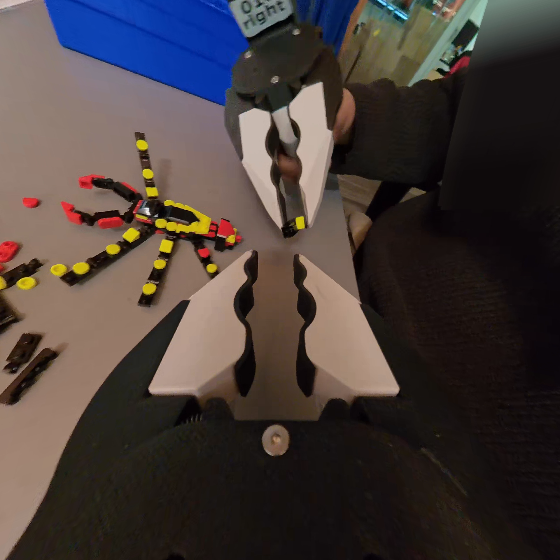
distance camera to point column 353, row 48	323 cm
distance camera to point column 222, row 120	35 cm
nearest to cam (point column 328, row 337|point column 223, row 172)	point column 328, row 337
camera-to-point column 362, row 135 distance	28 cm
depth to point column 370, row 152	29 cm
straight-line distance point column 362, row 135 to point column 370, row 152	2 cm
